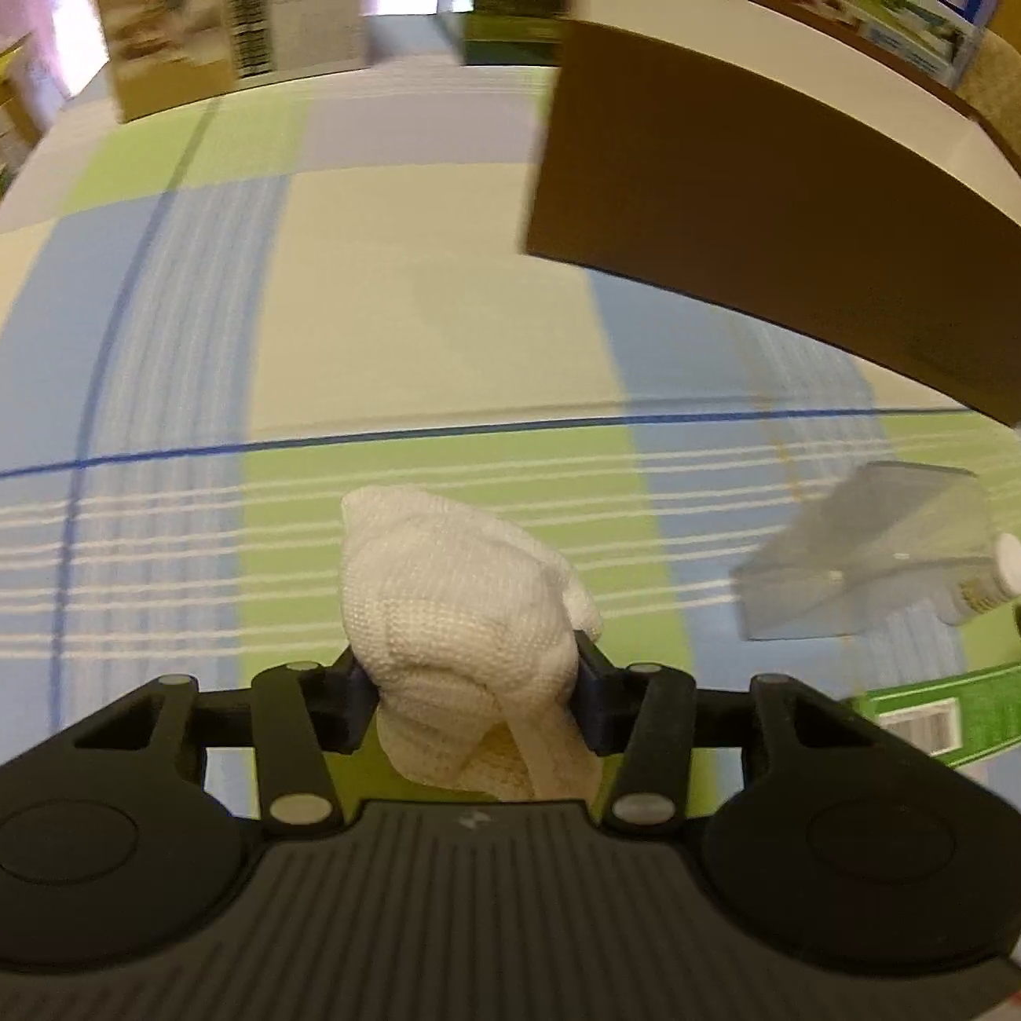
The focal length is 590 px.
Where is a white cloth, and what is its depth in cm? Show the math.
Pixel: (466, 629)
Edges: (349, 644), (575, 642)
Size in pixels = sqrt((575 - 349)^2 + (644 - 642)^2) = 226 px
Physical size: about 5.1 cm
Depth = focal length * physical size / size in pixels = 590 * 5.1 / 226 = 13.3 cm
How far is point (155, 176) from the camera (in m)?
0.273
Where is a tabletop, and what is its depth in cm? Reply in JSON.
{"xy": [412, 314], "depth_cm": 24.0}
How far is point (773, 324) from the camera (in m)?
0.262
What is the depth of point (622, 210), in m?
0.226
